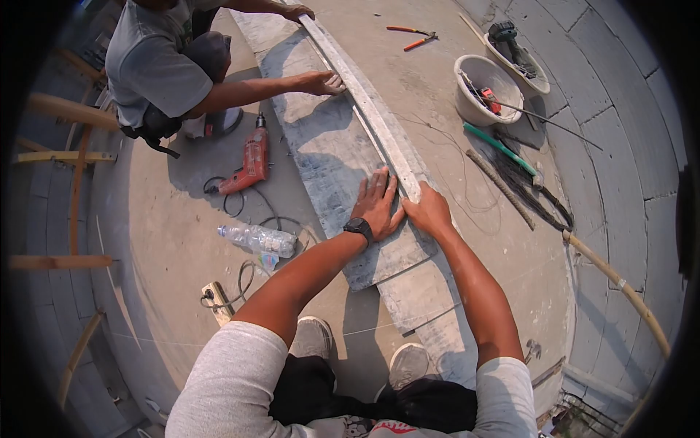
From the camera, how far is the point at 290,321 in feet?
0.895

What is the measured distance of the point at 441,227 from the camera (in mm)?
403

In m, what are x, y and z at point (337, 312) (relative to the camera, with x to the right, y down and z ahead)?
(-0.033, 0.249, 0.587)

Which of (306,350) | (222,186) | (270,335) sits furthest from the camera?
(222,186)

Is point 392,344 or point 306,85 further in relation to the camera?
point 392,344

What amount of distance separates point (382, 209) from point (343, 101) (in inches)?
13.33

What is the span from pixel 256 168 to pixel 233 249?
0.254m

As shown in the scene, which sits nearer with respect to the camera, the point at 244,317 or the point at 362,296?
the point at 244,317

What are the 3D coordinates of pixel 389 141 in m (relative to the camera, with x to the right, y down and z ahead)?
(0.091, -0.185, 0.486)

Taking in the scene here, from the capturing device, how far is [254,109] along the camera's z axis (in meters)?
0.645

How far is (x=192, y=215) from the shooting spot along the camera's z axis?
62.7cm

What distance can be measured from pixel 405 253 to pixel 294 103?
0.523 meters

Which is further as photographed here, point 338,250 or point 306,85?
point 306,85

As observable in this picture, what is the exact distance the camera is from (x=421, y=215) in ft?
1.419

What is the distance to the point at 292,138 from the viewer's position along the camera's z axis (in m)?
0.574

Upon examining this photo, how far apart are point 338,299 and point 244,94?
1.902ft

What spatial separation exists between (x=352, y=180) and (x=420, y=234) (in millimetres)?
215

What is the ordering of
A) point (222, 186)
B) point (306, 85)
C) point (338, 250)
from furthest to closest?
1. point (222, 186)
2. point (306, 85)
3. point (338, 250)

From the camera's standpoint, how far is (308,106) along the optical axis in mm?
580

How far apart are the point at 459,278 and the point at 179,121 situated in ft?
2.861

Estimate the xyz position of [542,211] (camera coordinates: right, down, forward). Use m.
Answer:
(0.677, -0.037, 0.570)

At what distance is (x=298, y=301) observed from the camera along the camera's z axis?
1.023ft

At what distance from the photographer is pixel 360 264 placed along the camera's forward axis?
536mm
